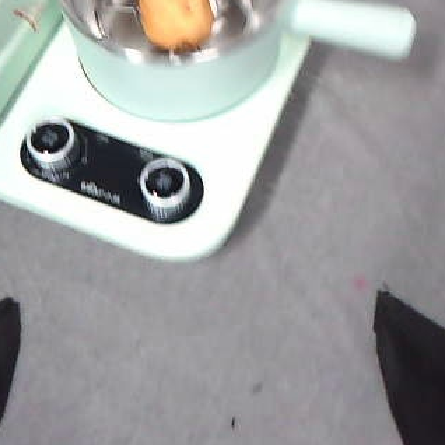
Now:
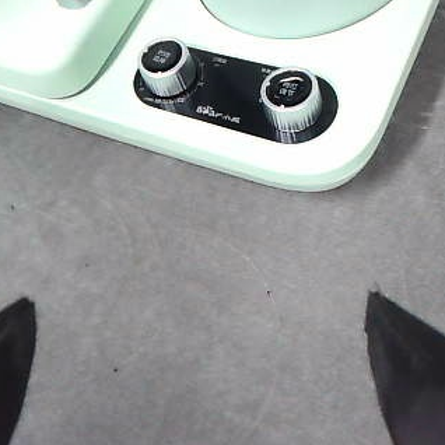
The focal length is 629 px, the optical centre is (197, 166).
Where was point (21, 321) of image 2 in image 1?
on the gripper
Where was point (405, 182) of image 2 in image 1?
[252, 246]
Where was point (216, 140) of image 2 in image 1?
[97, 217]
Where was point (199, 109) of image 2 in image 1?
[82, 185]
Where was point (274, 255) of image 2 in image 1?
[144, 309]
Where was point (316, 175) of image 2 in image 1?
[184, 257]
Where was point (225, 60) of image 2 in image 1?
[107, 139]
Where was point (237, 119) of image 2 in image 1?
[116, 197]
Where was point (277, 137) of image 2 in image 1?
[152, 217]
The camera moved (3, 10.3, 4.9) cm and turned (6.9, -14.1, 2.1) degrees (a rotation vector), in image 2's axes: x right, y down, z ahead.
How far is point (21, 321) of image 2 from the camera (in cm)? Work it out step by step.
In image 1: it moves with the camera, so can't triangulate
Depth by eye ≈ 11.3 cm
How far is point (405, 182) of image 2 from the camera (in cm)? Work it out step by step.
In image 1: (252, 246)
Lens distortion: small
With the camera's turn undone = (252, 246) rotated by (-6.9, 14.1, -2.1) degrees = (423, 326)
Disparity in y = 326 - 182 = 144 px
Pixels from centre = 326 - 166 = 160 px
Depth = (focal length · move down - pixels from centre · move ahead) / disparity = (629 · 10.3 - 160 · 4.9) / 144 = (6478.7 - 784) / 144 = 5694.7 / 144 = 39.5 cm
